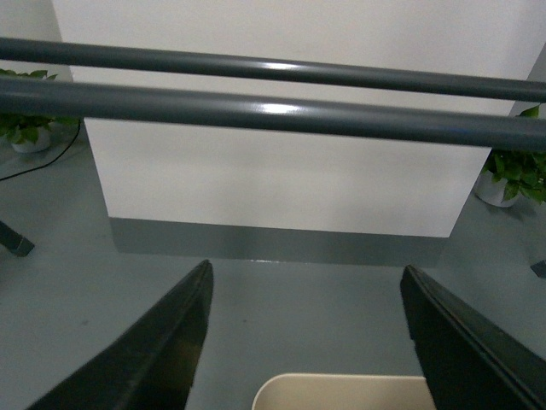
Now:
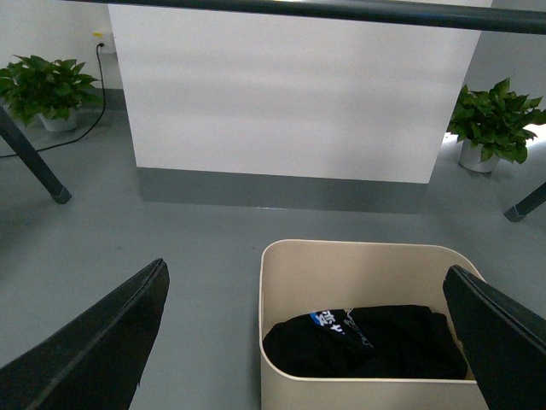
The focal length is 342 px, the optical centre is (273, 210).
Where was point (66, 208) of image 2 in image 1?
[25, 264]
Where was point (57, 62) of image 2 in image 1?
[24, 76]
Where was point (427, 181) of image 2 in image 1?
[448, 235]
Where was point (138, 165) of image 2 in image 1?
[110, 215]
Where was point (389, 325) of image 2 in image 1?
out of view
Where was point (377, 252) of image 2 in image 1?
[402, 387]
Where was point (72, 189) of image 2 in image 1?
[35, 235]
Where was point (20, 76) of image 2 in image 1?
out of view
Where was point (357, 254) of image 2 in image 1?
[376, 388]
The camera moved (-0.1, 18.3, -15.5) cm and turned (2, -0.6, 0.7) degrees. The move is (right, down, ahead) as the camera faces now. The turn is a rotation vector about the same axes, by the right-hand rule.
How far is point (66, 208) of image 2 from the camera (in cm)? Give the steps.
Match in image 1: (25, 264)
Lens distortion: small
Corrected for the turn = (25, 264) rotated by (-2, 0.6, -0.7) degrees = (30, 279)
Shift in y = 279 - 208 = 71 px
Pixels from centre = 279 - 210 = 69 px
Depth = (focal length * move down - pixels from centre * move ahead) / shift = (342 * 18.3 - 69 * (-15.5)) / 71 = (6258.6 - (-1069.5)) / 71 = 7328.1 / 71 = 103.2 cm
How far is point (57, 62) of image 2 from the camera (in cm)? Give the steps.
Match in image 1: (24, 76)
Lens distortion: small
Corrected for the turn = (24, 76) rotated by (-2, 0.6, -0.7) degrees = (31, 93)
Shift in y = 93 - 62 = 31 px
Pixels from centre = 93 - 210 = -117 px
Depth = (focal length * move down - pixels from centre * move ahead) / shift = (342 * 18.3 - (-117) * (-15.5)) / 31 = (6258.6 - 1813.5) / 31 = 4445.1 / 31 = 143.4 cm
